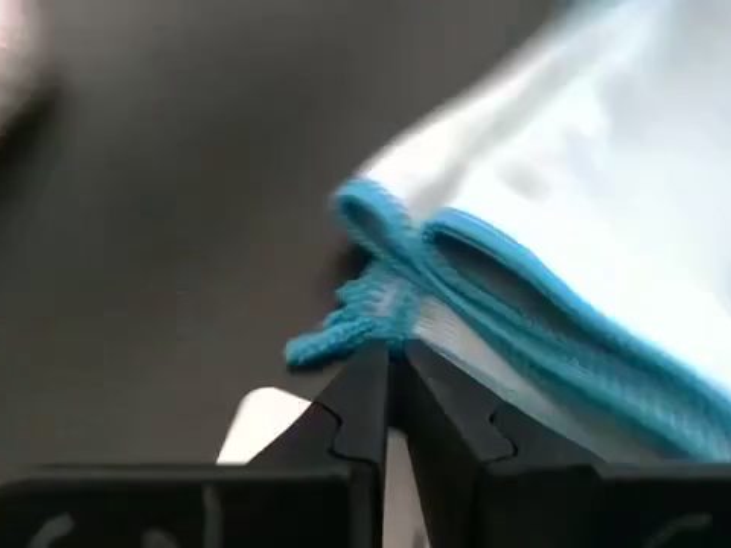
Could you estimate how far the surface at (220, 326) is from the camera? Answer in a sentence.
From where the picture was taken, the surface at (220, 326) is about 113 millimeters away.

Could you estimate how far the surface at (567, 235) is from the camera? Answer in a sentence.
From where the picture was taken, the surface at (567, 235) is about 134 millimeters away.

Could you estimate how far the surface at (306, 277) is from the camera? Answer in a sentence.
From where the picture was taken, the surface at (306, 277) is about 122 millimeters away.

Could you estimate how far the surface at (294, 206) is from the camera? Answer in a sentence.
From where the picture was taken, the surface at (294, 206) is about 132 millimeters away.

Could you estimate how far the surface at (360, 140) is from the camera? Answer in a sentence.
From where the picture was taken, the surface at (360, 140) is about 145 millimeters away.

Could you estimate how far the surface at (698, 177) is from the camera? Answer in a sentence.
From where the picture was taken, the surface at (698, 177) is about 150 millimeters away.

